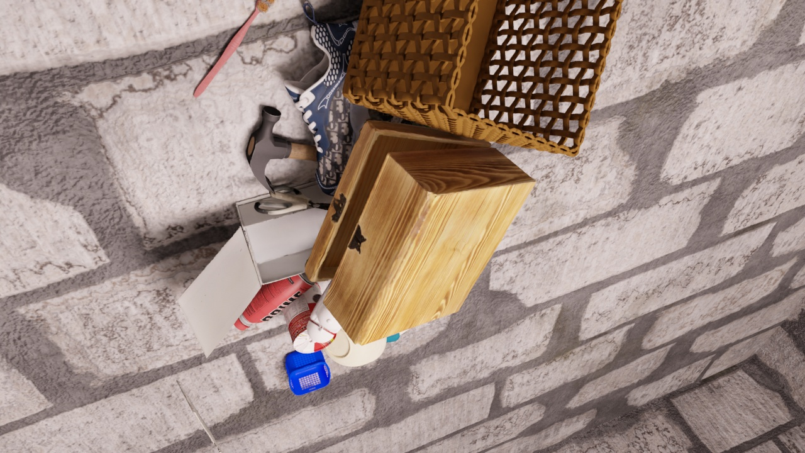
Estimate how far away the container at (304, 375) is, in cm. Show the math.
Endpoints: (286, 372), (330, 372)
True size ≈ 10.2 cm
Size in pixels = 330 - 286 = 44 px
Focal length ≈ 580 px
Depth = focal length × true size / size in pixels = 580 × 10.2 / 44 = 134.5 cm
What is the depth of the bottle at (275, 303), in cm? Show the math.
Endpoints: (235, 326), (303, 274)
True size ≈ 16.4 cm
Size in pixels = √((303 - 235)² + (326 - 274)²) = 86 px
Depth = focal length × true size / size in pixels = 580 × 16.4 / 86 = 110.6 cm
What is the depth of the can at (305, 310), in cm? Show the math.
Endpoints: (309, 288), (320, 350)
True size ≈ 12.5 cm
Size in pixels = √((320 - 309)² + (350 - 288)²) = 63 px
Depth = focal length × true size / size in pixels = 580 × 12.5 / 63 = 115.1 cm
